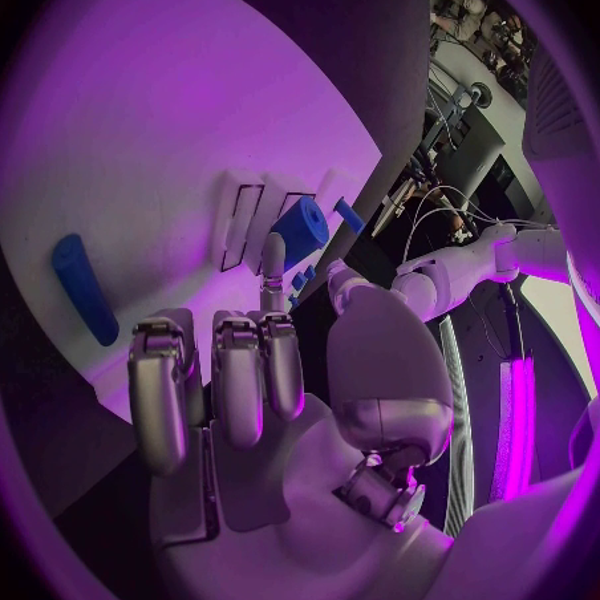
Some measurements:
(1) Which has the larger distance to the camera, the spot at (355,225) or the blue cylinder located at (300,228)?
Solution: The spot at (355,225).
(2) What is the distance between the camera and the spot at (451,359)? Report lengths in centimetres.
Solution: Around 211.3 cm.
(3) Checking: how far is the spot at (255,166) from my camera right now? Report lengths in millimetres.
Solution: 96 mm or so.
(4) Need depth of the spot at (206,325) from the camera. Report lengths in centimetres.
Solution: Roughly 17.4 cm from the viewpoint.
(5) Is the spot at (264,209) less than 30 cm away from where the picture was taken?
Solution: yep
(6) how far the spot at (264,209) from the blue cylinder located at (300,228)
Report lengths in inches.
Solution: approx 1.0 in
